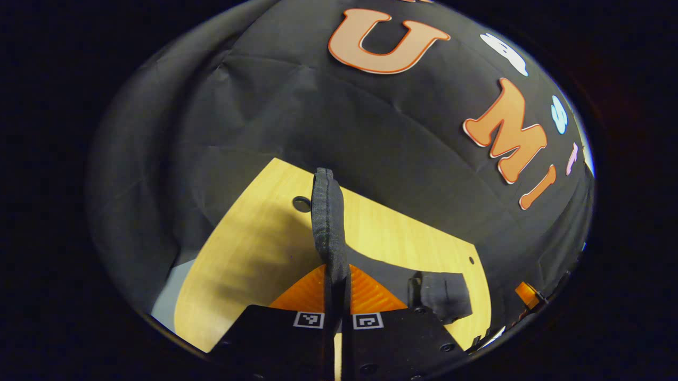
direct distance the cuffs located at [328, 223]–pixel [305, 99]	47.0 centimeters
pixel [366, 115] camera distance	44.1 centimeters
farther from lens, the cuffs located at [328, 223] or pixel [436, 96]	pixel [436, 96]
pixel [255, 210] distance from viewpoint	35.4 centimeters
